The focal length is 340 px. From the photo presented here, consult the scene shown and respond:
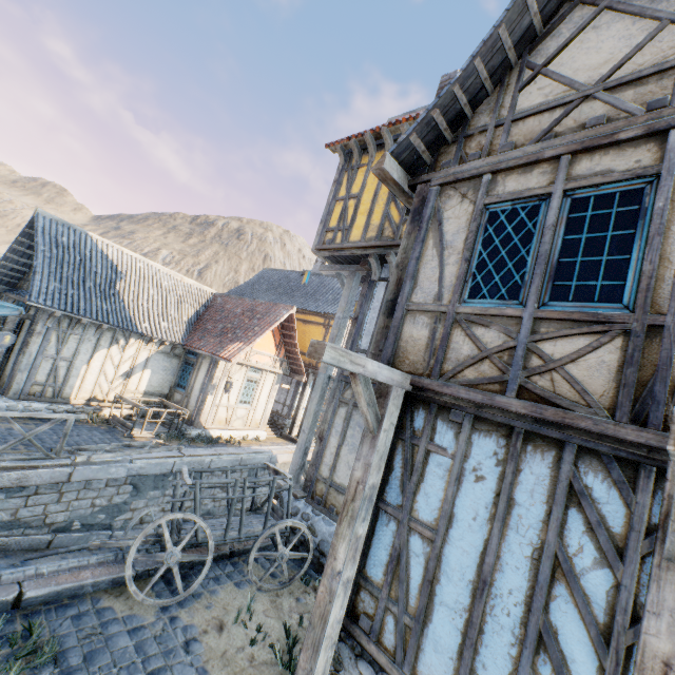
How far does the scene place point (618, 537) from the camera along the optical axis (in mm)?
2727

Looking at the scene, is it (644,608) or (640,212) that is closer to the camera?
(644,608)

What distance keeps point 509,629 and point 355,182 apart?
889 cm

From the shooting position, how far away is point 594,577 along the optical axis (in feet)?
9.04

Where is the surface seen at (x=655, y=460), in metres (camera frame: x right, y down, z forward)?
(2.52, 0.97, 2.68)

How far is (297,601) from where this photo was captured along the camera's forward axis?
19.0 ft

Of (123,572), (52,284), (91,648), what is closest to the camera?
(91,648)

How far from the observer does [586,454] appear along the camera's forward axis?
9.89ft

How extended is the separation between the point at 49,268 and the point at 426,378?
12791 millimetres

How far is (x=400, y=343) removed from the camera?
4.54 m

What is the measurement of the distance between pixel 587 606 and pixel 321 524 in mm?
5211

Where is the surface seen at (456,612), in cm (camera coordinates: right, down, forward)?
(118, 273, 335)

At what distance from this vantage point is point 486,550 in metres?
3.33

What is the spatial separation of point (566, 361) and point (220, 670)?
17.6ft

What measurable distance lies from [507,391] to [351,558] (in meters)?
2.54

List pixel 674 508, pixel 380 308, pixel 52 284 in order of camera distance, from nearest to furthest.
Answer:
pixel 674 508
pixel 380 308
pixel 52 284

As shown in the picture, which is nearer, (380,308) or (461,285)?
(461,285)

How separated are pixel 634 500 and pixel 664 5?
4928 millimetres

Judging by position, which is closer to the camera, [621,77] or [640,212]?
[640,212]

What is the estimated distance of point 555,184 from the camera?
3.69 metres

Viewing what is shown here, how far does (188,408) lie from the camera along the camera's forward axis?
13.8m

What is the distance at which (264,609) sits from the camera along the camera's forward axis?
5.39 m

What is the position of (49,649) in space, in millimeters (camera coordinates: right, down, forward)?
(-3105, 3355, 3633)
